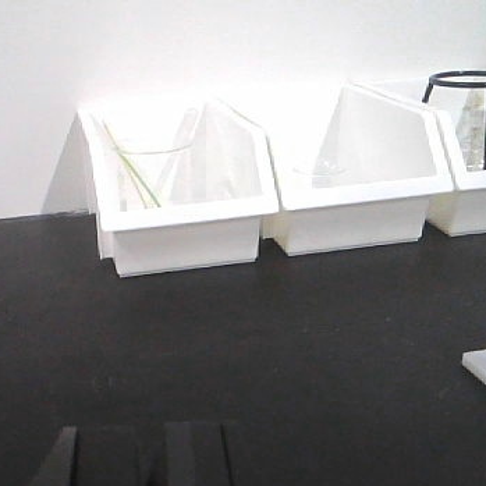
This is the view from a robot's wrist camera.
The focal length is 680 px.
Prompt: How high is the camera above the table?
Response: 25.6 cm.

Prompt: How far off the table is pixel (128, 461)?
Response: 18.9 cm.

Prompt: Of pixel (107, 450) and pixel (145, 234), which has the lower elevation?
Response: Pixel (145, 234).

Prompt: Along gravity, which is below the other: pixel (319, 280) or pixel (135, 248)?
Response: Pixel (319, 280).

